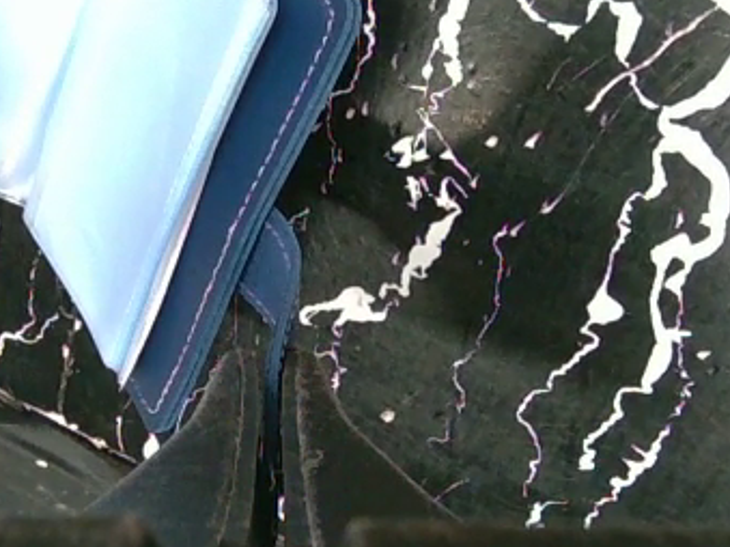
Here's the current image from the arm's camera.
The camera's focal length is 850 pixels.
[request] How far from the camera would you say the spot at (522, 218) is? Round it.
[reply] Close to 19 centimeters.
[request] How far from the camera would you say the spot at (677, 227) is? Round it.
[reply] Close to 18 centimeters.
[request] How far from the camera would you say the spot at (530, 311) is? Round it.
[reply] Close to 19 centimeters.
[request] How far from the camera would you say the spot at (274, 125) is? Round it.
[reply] Close to 15 centimeters.
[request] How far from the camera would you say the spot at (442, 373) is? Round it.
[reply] Close to 21 centimeters.
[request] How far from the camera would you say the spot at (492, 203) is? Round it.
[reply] Close to 19 centimeters.
